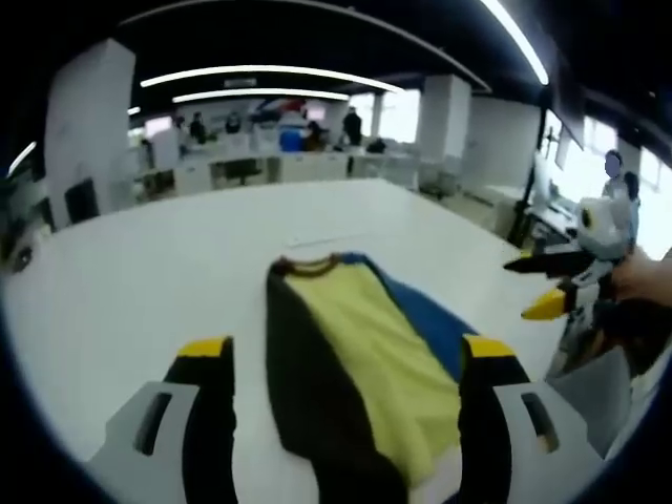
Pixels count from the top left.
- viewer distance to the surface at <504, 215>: 1798 mm
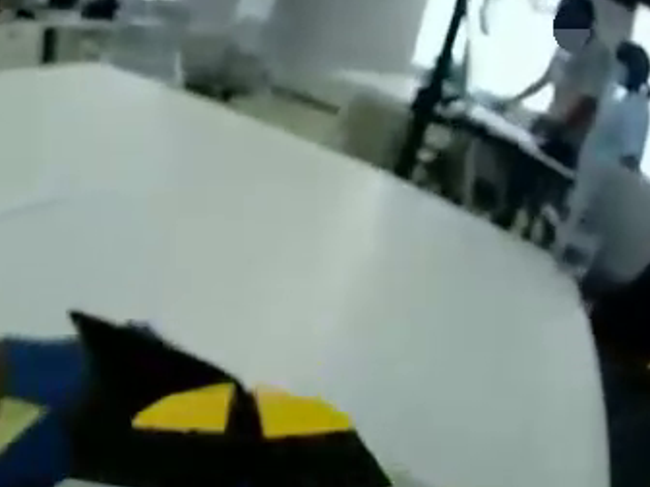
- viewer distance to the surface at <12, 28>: 1445 mm
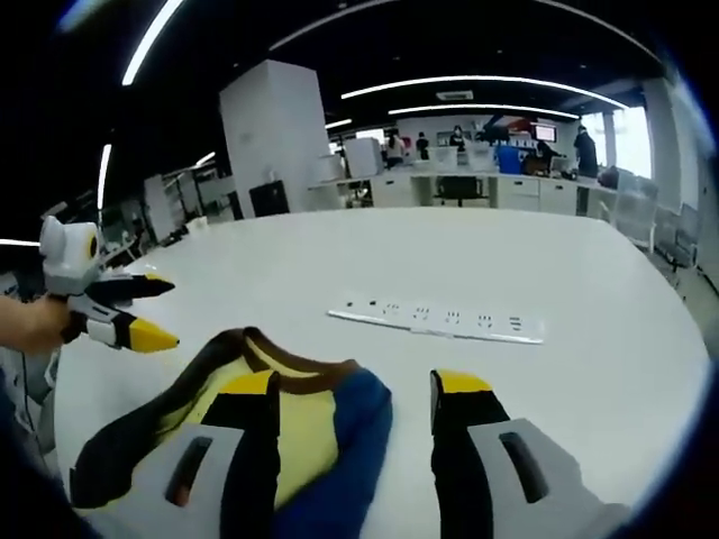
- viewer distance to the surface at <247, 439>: 62 mm
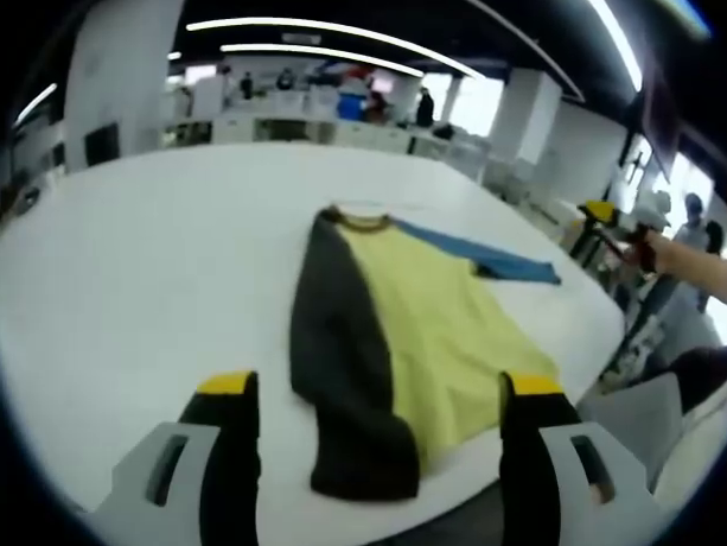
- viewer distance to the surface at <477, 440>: 198 mm
